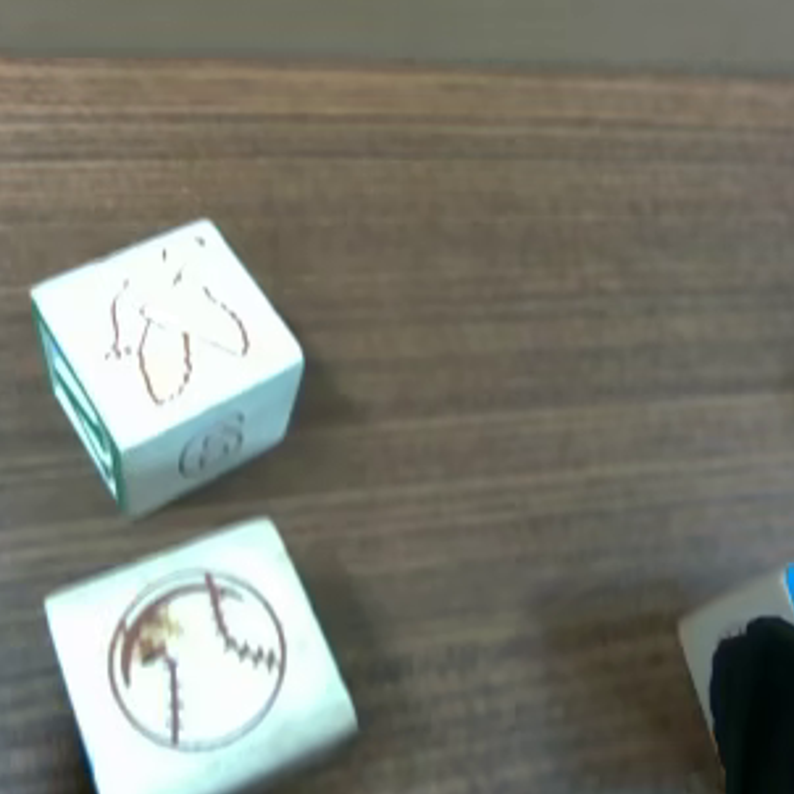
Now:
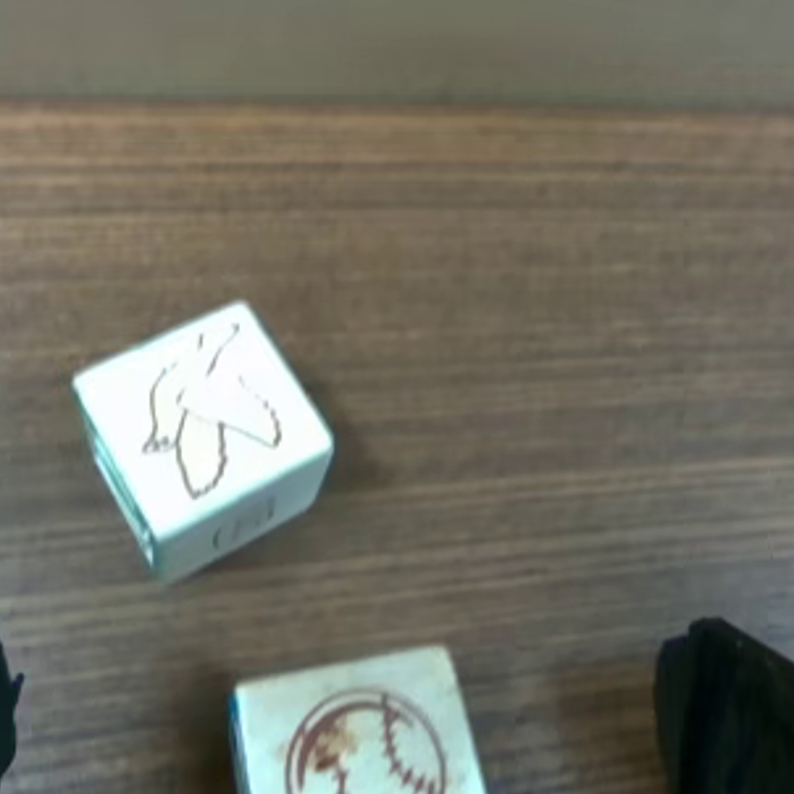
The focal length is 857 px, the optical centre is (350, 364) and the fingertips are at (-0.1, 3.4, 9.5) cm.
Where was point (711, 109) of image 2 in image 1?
[674, 70]
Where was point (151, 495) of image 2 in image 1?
[113, 404]
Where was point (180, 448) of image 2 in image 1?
[143, 357]
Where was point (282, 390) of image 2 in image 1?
[250, 301]
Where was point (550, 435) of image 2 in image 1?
[525, 373]
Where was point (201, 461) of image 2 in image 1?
[165, 371]
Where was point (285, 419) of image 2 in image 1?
[253, 329]
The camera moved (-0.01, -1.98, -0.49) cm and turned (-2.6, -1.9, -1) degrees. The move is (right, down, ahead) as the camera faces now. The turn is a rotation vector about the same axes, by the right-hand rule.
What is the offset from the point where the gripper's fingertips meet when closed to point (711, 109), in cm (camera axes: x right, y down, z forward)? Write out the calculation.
In image 1: (674, 70)
Lens distortion: small
With the camera's turn undone = (674, 70) rotated by (2.6, 1.9, 1) degrees = (718, 28)
Parallax in y = 28 − 109 = -81 px
Pixels from centre = 28 − 364 = -336 px
Depth = (focal length × move down − pixels from centre × move ahead) / parallax = (857 × (-1.98) − (-336) × (-0.49)) / (-81) = (-1696.86 − 164.64) / (-81) = -1861.5 / (-81) = 23.0 cm
Right of the camera = (x − centre x) × depth / focal length = (711 − 350) × 23.0 / 857 = 9.7 cm
Down from the camera = (y − centre y) × depth / focal length = (109 − 364) × 23.0 / 857 = -6.8 cm
Offset = (right, down, depth) − fingertips = (9.7, -6.8, 23.0) − (-0.1, 3.4, 9.5) = (9.8, -10.2, 13.5) cm
Between the fingers? no
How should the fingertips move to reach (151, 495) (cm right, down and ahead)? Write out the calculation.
In image 1: (113, 404)
Lens distortion: small
With the camera's turn undone = (113, 404) rotated by (2.6, 1.9, 1) degrees = (143, 361)
Parallax in y = 361 − 495 = -134 px
Pixels from centre = 361 − 364 = -3 px
Depth = (focal length × move down − pixels from centre × move ahead) / parallax = (857 × (-1.98) − (-3) × (-0.49)) / (-134) = (-1696.86 − 1.47) / (-134) = -1698.33 / (-134) = 12.7 cm
Right of the camera = (x − centre x) × depth / focal length = (151 − 350) × 12.7 / 857 = -2.9 cm
Down from the camera = (y − centre y) × depth / focal length = (495 − 364) × 12.7 / 857 = 1.9 cm
Offset = (right, down, depth) − fingertips = (-2.9, 1.9, 12.7) − (-0.1, 3.4, 9.5) = (-2.8, -1.5, 3.2) cm
Between the fingers? no
